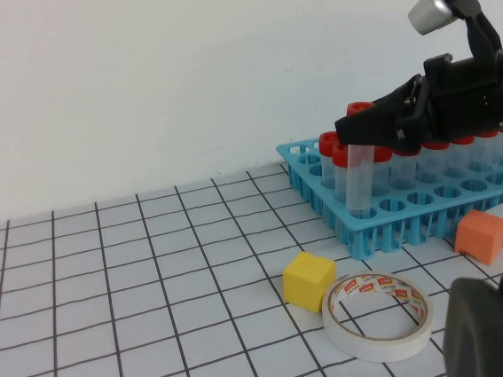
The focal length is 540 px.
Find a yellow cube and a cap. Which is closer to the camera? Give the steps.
Yellow cube: pixel (310, 273), depth ≈ 46.4 cm
Cap: pixel (328, 138), depth ≈ 56.0 cm
Comparison: 46.4 < 56.0
Closer: yellow cube
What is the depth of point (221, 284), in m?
0.506
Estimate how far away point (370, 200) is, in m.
0.517
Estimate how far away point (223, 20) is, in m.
0.622
